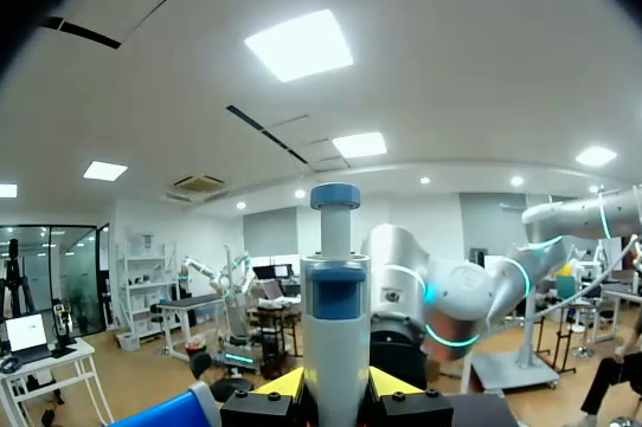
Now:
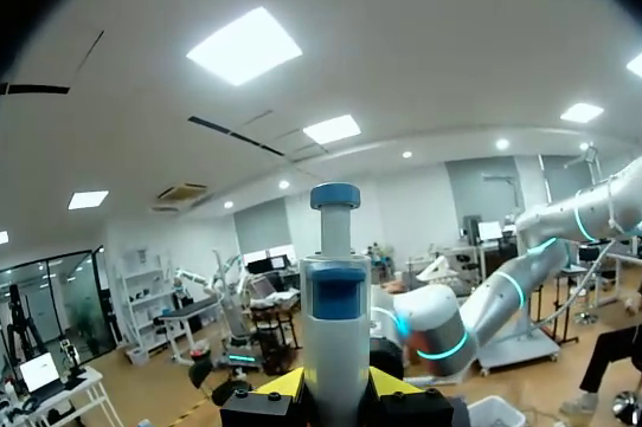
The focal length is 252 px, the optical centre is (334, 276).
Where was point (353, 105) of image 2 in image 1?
[385, 122]
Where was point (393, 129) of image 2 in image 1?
[417, 153]
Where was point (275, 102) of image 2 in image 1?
[313, 107]
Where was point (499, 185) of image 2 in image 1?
[508, 220]
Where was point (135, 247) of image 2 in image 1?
[141, 231]
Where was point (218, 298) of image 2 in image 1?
[222, 294]
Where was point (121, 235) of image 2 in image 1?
[129, 217]
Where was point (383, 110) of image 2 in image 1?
[411, 132]
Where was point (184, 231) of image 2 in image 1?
[192, 224]
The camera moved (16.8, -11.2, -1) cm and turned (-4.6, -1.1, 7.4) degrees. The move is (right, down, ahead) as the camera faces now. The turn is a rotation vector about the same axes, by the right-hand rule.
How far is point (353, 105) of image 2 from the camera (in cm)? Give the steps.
Match in image 1: (385, 122)
Lens distortion: too large to triangulate
Depth by eye ~ 220.6 cm
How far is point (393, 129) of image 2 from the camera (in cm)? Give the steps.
Match in image 1: (417, 153)
Lens distortion: too large to triangulate
Depth by eye ~ 297.4 cm
